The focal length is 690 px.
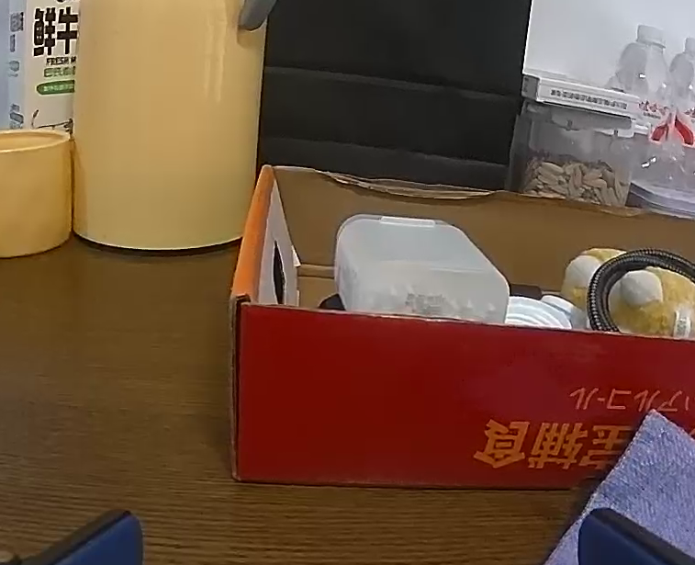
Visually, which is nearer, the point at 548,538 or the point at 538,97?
the point at 548,538

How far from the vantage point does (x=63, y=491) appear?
0.22m

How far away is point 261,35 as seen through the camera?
46.4 cm

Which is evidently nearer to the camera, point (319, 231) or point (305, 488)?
point (305, 488)

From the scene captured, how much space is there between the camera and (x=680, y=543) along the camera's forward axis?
215 mm

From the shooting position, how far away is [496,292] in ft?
0.93

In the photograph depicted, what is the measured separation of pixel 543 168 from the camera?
59.6cm

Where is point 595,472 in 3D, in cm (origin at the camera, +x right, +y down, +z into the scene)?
(9.7, 7.3, 24.8)

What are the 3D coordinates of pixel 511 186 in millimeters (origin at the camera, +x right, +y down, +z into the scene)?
(154, -92, 631)

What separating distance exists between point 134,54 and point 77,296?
16.4 centimetres

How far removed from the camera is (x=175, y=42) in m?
0.42

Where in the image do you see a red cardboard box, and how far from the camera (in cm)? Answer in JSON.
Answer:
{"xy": [549, 412], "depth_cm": 23.5}

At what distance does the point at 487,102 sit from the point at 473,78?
2.5 centimetres

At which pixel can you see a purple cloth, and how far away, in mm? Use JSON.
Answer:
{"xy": [686, 494], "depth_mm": 224}

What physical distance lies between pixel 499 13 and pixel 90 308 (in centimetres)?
41.5

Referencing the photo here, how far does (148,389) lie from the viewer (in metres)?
0.30

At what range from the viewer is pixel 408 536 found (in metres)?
0.22

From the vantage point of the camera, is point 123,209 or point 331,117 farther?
point 331,117

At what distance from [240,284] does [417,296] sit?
0.259 ft
